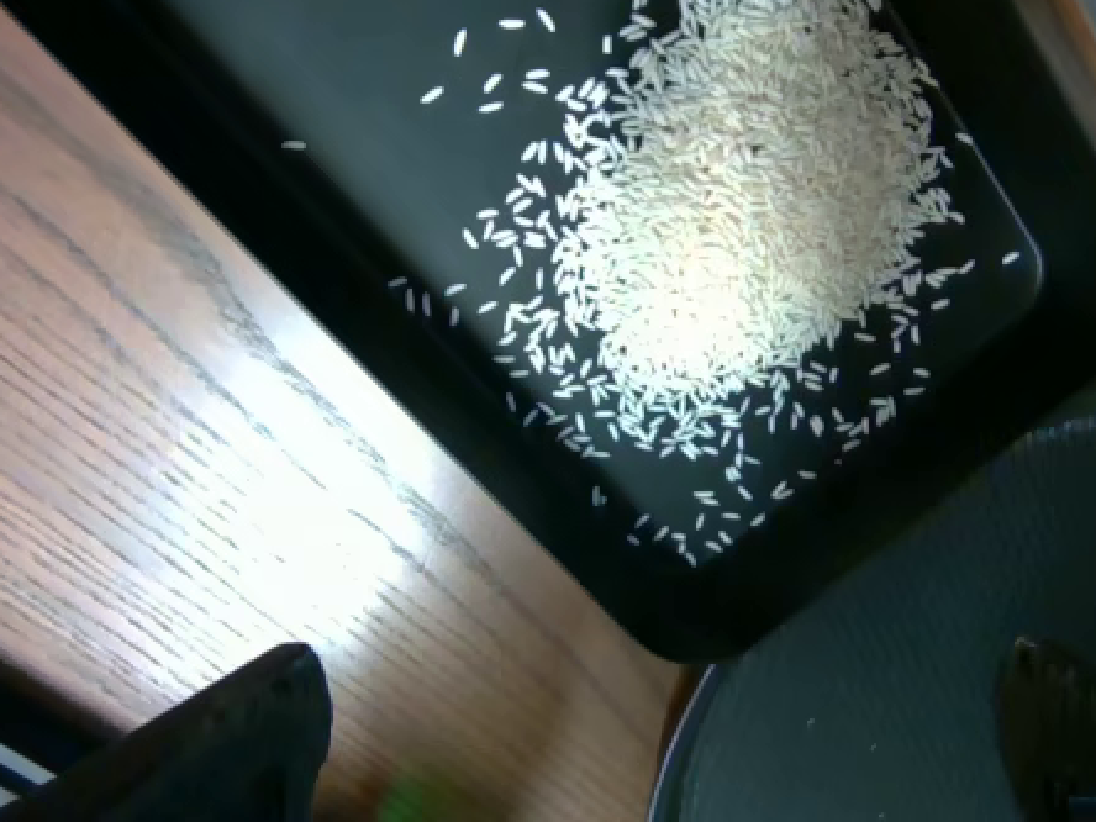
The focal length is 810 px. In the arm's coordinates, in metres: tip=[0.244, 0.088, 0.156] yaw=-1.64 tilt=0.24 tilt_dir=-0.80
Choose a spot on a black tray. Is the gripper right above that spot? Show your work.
Black tray: pixel (327, 30)
Going straight down, the gripper lands at: (580, 362)
Offset right in the picture ≈ -0.068 m
Offset up in the picture ≈ 0.096 m
Picture right, in the arm's axes = (cos(yaw), sin(yaw)) = (cos(-1.64), sin(-1.64)) = (-0.069, -0.998)
Picture up, in the arm's axes = (-sin(yaw), cos(yaw)) = (0.998, -0.069)
Move = offset right × picture right + offset up × picture up = -0.068 × (-0.069, -0.998) + 0.096 × (0.998, -0.069) = (0.101, 0.061) m
Goal = tip + move = (0.244, 0.088) + (0.101, 0.061) = (0.345, 0.149) m
Length of the move = √(0.101² + 0.061²) = 0.118 m
Lined up (within 0.02 m)? 0.118 ≥ 0.02, so no
